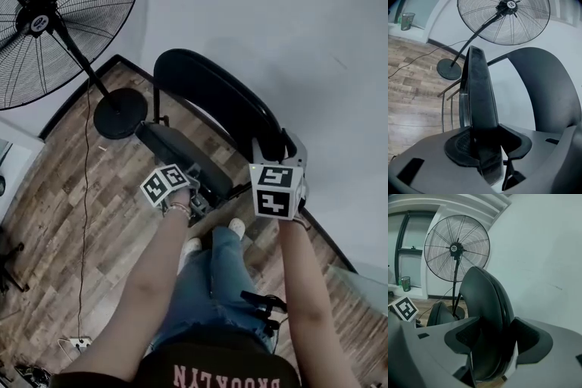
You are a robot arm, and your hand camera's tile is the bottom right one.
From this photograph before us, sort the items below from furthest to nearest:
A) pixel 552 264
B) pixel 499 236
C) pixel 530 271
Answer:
pixel 499 236
pixel 530 271
pixel 552 264

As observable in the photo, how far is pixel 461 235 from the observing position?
57.6 centimetres

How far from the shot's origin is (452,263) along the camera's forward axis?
0.741 m

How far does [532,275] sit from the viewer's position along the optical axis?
281 millimetres

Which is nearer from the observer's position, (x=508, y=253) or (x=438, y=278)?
(x=508, y=253)

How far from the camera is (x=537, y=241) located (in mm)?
236

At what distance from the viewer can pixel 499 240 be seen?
60.1 cm

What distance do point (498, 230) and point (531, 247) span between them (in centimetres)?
68.6

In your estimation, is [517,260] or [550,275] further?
[517,260]

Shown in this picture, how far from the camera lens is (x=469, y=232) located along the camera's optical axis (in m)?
0.555

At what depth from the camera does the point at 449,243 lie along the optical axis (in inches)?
23.85

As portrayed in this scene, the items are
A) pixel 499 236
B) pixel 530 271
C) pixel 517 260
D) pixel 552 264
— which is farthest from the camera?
pixel 499 236

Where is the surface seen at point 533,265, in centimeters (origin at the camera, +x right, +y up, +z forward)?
(26.6, 14.2, 27.4)

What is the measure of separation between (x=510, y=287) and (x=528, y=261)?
216 millimetres

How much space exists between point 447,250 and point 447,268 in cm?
21.4

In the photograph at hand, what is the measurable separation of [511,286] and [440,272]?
83.4cm

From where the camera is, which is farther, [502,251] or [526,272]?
[502,251]

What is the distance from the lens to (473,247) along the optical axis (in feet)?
2.136

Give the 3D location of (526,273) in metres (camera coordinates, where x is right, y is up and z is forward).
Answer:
(0.243, 0.104, 0.315)

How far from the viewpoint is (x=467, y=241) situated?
61.9cm

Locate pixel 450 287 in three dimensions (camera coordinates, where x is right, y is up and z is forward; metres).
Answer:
(-0.741, 0.073, 1.308)

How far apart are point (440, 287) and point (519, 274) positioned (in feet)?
4.780

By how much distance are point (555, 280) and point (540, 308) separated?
0.152 metres
